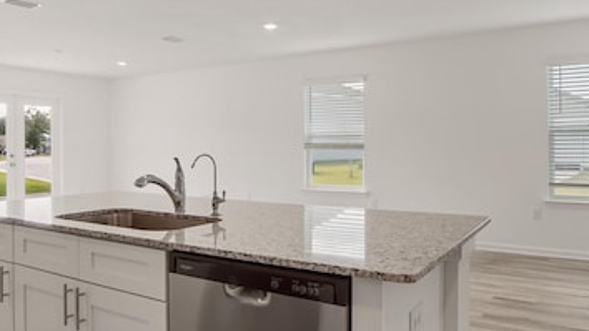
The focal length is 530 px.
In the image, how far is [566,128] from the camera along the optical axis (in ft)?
18.3

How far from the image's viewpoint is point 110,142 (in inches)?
365

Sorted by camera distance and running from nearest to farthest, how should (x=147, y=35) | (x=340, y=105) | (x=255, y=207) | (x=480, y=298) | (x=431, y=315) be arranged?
(x=431, y=315) → (x=255, y=207) → (x=480, y=298) → (x=147, y=35) → (x=340, y=105)

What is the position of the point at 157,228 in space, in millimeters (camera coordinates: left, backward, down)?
(695, -2659, 316)

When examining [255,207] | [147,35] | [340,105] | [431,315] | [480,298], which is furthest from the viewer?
[340,105]

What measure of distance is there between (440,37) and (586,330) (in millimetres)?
3482

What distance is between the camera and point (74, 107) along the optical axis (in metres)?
8.61

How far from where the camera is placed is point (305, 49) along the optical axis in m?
6.66

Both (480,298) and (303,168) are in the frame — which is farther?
(303,168)

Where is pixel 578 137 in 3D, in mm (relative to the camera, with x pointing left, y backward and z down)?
(-2802, -5531, -294)

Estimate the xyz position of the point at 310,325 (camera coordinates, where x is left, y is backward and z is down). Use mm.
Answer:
(-40, -1546, 449)

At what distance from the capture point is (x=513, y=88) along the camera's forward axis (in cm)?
575

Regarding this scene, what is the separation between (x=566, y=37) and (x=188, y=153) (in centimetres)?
534

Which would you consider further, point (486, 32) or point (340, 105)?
point (340, 105)

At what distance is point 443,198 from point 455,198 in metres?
0.13

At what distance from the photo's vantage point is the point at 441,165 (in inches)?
244

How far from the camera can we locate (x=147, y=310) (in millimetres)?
1878

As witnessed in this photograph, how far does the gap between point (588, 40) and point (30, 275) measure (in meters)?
5.36

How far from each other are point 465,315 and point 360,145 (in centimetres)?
474

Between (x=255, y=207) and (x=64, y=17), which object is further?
(x=64, y=17)

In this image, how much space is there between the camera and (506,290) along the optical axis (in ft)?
14.6

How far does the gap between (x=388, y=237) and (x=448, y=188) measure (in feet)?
14.5

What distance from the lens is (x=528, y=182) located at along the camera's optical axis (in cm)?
573
